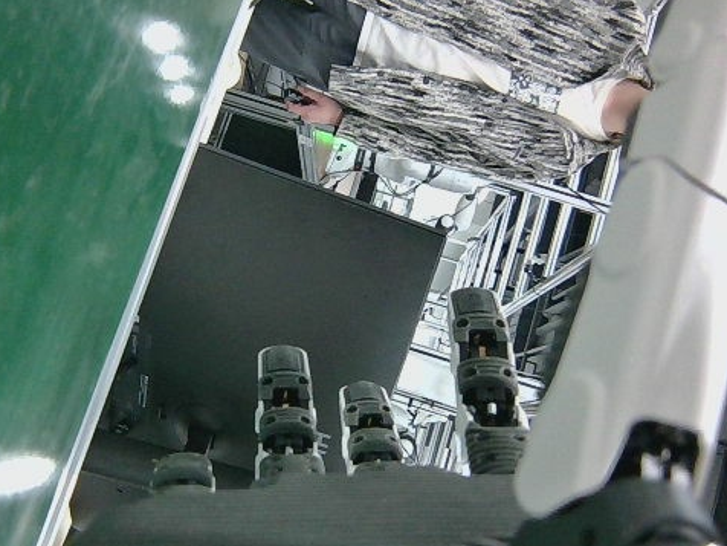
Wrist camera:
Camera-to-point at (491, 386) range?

19.9 cm from the camera.

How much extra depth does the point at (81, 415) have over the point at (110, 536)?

The point at (81, 415) is farther by 19.3 cm.

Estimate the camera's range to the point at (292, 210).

56.2 cm from the camera.

